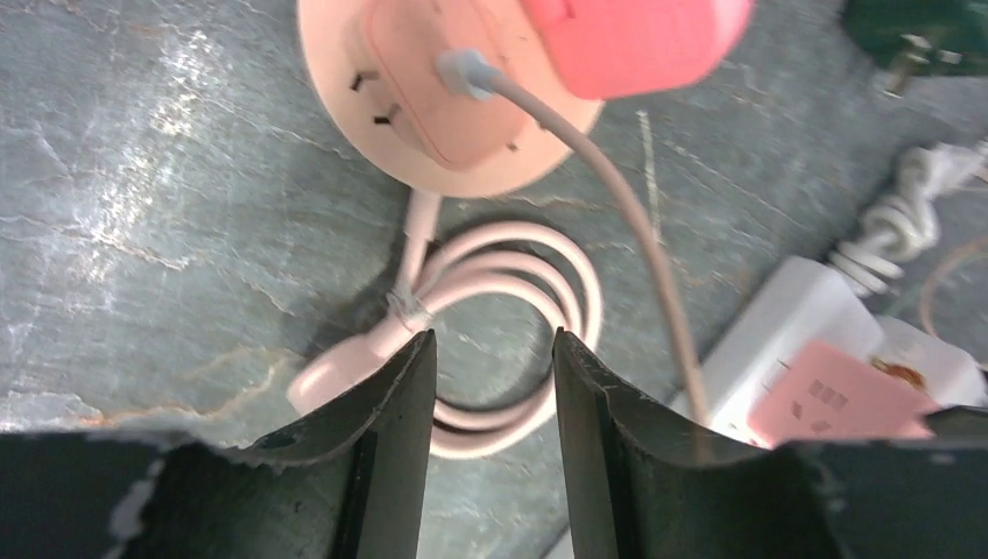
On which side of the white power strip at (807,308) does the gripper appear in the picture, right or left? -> left
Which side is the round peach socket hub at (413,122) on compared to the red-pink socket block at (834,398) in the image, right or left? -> left
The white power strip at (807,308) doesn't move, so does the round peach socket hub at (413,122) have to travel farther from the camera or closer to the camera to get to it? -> farther
